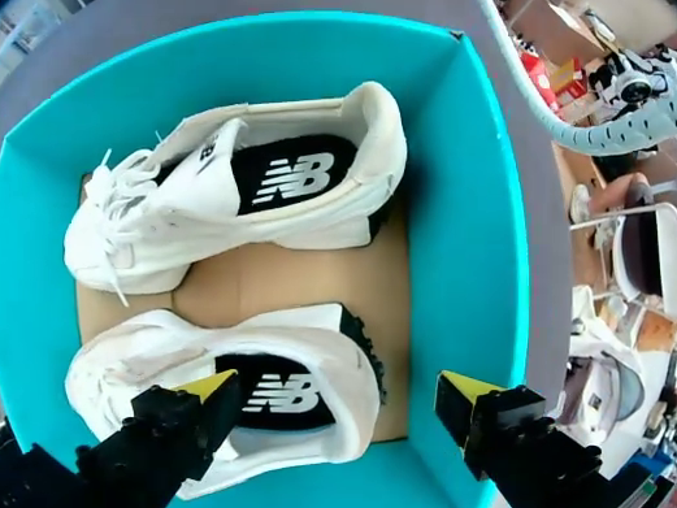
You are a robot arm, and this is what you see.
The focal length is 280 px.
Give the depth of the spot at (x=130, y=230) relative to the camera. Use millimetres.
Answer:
129 millimetres
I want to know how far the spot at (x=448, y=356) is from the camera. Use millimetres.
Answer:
155 millimetres
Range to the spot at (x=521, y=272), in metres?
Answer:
0.098 metres
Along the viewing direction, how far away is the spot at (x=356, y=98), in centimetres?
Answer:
12.4 centimetres
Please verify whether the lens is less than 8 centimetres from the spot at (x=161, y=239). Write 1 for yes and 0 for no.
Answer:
0
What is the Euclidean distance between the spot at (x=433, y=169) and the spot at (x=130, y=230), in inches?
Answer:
7.8 inches
